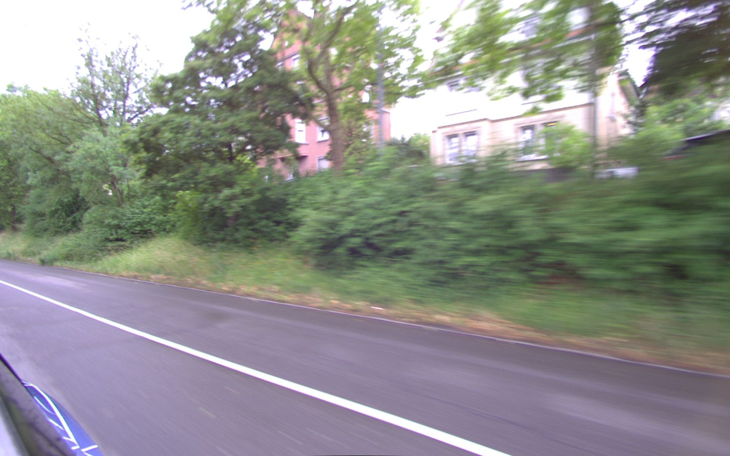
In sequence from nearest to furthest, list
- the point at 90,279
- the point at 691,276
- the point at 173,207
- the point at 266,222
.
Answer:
the point at 691,276
the point at 266,222
the point at 90,279
the point at 173,207

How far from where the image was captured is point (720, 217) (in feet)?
15.8

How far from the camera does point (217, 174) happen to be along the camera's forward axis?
11.2 metres

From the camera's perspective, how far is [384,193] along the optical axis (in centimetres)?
844

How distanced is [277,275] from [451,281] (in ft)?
17.5

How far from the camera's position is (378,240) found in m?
8.30

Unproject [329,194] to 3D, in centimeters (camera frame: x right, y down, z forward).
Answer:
(-83, -86, 1030)

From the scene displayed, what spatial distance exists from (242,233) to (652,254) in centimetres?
1085

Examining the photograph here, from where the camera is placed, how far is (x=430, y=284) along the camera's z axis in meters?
7.22

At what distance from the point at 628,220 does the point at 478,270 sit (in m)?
2.30

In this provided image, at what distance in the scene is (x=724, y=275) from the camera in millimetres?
4875

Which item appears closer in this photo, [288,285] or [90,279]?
[288,285]

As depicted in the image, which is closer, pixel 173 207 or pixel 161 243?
pixel 161 243

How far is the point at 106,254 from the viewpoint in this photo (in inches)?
754

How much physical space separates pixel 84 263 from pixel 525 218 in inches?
827

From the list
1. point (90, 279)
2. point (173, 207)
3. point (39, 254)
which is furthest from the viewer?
point (39, 254)

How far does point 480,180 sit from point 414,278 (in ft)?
8.61

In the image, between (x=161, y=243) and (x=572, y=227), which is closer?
(x=572, y=227)

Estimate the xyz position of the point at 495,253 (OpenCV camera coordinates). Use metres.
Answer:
(2.35, 0.44, 6.54)

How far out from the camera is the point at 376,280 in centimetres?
776

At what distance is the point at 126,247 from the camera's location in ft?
61.9

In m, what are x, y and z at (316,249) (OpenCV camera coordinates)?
(-1.08, 0.55, 9.54)

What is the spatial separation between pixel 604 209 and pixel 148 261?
52.0 feet
